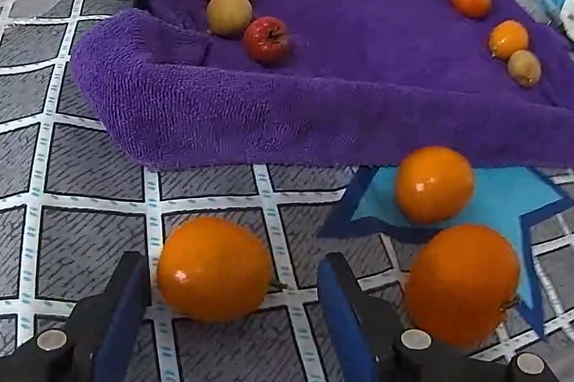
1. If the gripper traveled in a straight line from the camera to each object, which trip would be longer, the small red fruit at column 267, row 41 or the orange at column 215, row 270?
The small red fruit
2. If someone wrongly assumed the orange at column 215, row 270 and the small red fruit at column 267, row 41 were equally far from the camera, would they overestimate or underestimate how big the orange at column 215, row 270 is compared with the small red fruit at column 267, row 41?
Overestimate
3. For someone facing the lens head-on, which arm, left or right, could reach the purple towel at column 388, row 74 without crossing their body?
Left
